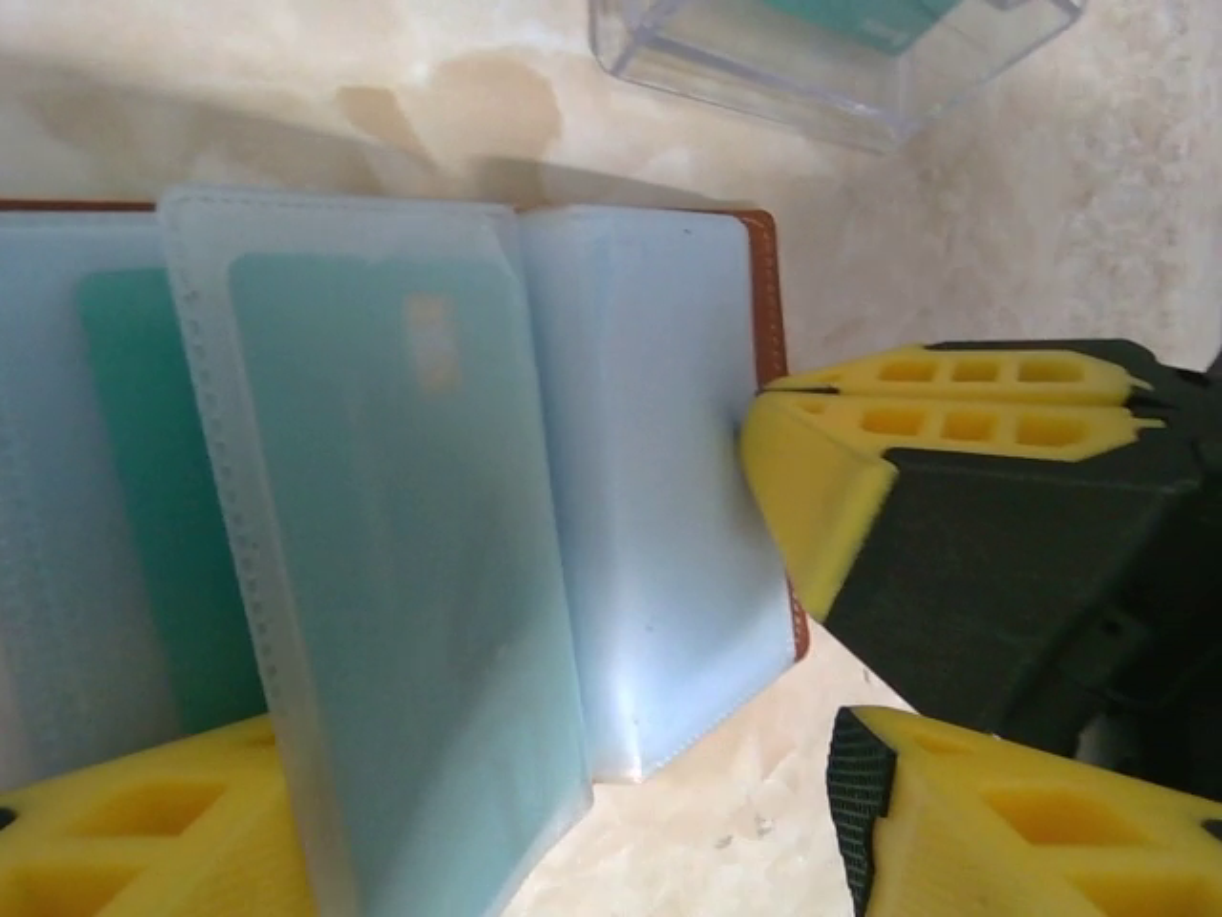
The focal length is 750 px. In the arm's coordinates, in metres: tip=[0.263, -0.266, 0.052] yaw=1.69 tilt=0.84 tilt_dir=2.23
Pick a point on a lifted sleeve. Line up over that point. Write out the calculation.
Lifted sleeve: pixel (548, 669)
Where the gripper would land: (541, 710)
Gap right in the image ≈ 0.004 m
Gap up in the image ≈ 0.005 m
Image right, in the arm's axes = (cos(yaw), sin(yaw)) = (cos(1.69), sin(1.69)) = (-0.119, 0.993)
Image up, in the arm's axes = (-sin(yaw), cos(yaw)) = (-0.993, -0.119)
Move = gap right × image right + gap up × image up = 0.004 × (-0.119, 0.993) + 0.005 × (-0.993, -0.119) = (-0.005, 0.003) m
Goal = tip + move = (0.263, -0.266) + (-0.005, 0.003) = (0.258, -0.263) m
Distance to move = √((-0.005)² + 0.003²) = 0.006 m
Lined up already (within 0.02 m)? 0.006 < 0.02, so yes
